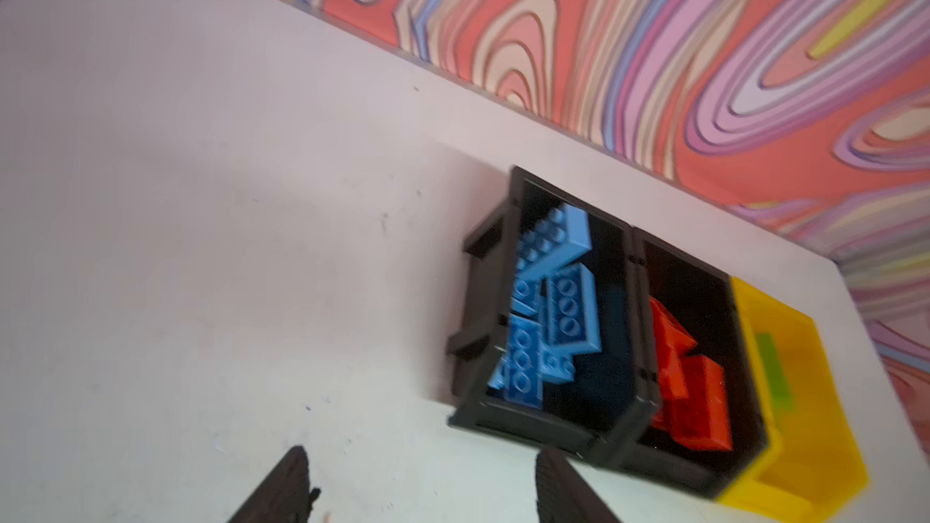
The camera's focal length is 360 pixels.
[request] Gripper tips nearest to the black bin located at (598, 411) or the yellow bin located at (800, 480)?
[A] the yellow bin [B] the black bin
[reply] B
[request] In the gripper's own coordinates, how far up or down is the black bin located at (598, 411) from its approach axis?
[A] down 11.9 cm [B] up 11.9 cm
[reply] A
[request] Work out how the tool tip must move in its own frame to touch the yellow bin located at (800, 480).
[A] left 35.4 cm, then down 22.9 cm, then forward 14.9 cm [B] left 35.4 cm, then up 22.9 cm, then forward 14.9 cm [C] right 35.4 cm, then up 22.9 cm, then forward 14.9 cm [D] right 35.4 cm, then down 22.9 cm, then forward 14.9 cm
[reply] D
